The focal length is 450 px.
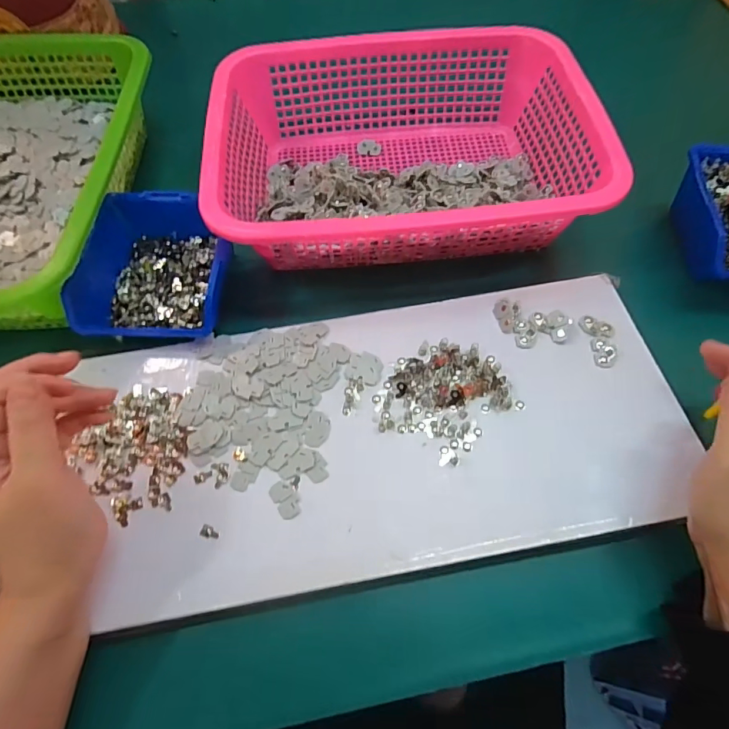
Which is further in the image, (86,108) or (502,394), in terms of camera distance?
(86,108)

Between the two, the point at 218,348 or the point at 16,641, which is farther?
the point at 218,348

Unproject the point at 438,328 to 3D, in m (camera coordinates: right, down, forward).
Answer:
(0.062, -0.030, 0.382)

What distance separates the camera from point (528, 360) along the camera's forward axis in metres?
0.367

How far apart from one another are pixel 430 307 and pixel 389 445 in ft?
0.421

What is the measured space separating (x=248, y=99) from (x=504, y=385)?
38.7cm

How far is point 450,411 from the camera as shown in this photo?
34.7 cm

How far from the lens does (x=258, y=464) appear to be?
13.10 inches

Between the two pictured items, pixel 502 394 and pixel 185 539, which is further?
pixel 502 394

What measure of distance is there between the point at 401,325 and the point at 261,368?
122mm

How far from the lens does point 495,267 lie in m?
0.471

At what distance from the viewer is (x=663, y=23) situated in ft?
2.200

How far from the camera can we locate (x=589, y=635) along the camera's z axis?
29.1cm

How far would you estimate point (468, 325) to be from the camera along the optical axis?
0.382 metres

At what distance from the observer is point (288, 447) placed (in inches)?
13.22

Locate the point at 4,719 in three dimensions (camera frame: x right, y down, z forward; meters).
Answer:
(-0.187, 0.184, 0.236)

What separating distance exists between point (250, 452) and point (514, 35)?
47.7cm

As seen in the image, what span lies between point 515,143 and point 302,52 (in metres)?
0.248

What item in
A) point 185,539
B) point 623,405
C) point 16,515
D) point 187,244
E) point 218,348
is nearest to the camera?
point 16,515

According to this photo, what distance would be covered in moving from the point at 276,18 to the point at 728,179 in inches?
27.48

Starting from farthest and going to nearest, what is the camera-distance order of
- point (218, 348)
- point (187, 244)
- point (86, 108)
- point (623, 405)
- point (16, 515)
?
1. point (86, 108)
2. point (187, 244)
3. point (218, 348)
4. point (623, 405)
5. point (16, 515)

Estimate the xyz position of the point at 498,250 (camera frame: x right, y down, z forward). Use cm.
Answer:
(12.7, -10.7, 42.9)

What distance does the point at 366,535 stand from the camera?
1.013 feet
